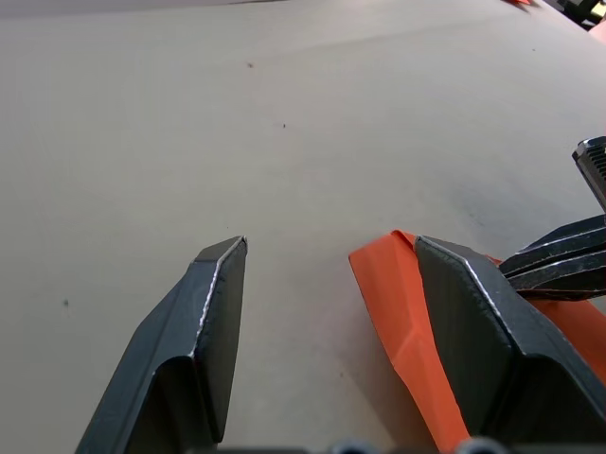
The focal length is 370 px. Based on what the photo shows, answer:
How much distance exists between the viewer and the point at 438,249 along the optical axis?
0.285ft

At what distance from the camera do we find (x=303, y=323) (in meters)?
0.131

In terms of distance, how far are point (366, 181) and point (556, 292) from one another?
0.316ft

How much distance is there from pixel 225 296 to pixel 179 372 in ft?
0.062

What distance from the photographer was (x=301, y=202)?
0.558ft

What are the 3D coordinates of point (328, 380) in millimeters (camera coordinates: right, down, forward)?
(8, 51, 122)

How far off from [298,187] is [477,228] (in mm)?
98

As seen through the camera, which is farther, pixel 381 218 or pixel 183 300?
pixel 381 218

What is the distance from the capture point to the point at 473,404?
0.226 feet

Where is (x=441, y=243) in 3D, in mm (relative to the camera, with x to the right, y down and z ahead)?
(34, 4, 91)

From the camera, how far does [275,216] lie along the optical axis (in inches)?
6.31

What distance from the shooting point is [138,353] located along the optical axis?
0.060m

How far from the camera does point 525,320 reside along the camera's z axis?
0.062 meters

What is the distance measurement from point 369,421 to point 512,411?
66 millimetres

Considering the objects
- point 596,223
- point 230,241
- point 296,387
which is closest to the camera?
point 230,241

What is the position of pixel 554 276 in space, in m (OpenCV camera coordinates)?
(0.098, 0.020, 0.143)

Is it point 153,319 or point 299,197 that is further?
point 299,197

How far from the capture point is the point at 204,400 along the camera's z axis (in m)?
0.064

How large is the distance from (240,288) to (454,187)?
161mm

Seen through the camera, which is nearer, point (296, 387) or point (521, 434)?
point (521, 434)

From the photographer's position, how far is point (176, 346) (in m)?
0.060

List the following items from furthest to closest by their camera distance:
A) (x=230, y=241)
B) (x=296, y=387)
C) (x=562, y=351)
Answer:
(x=296, y=387), (x=230, y=241), (x=562, y=351)

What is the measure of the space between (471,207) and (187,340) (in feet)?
0.604
